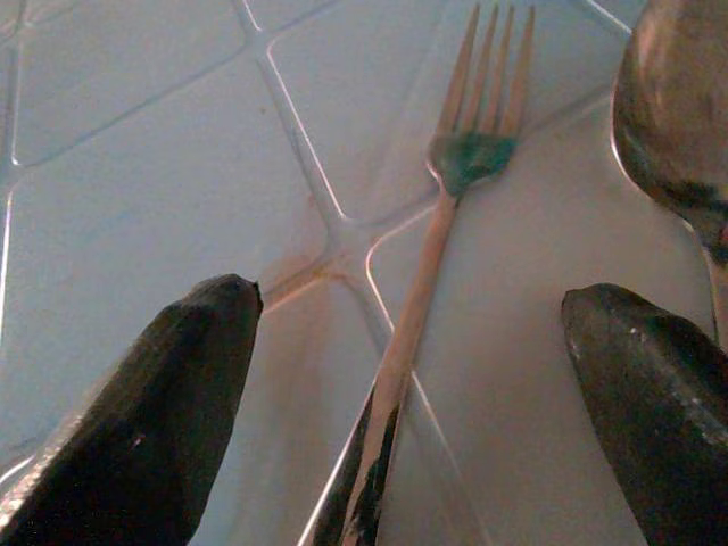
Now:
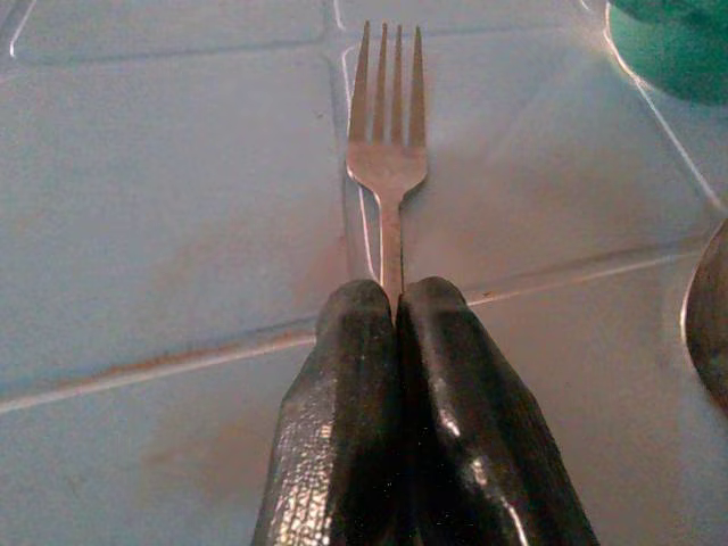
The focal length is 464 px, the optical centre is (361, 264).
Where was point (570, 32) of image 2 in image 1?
out of view
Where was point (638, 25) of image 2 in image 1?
out of view
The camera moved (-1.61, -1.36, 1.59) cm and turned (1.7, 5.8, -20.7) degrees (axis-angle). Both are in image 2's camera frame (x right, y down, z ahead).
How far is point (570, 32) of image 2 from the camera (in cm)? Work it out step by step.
In image 1: out of view, so can't triangulate
Depth by eye ~ 17.2 cm
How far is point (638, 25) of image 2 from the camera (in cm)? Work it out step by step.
In image 1: out of view, so can't triangulate
Depth by eye ~ 14.6 cm
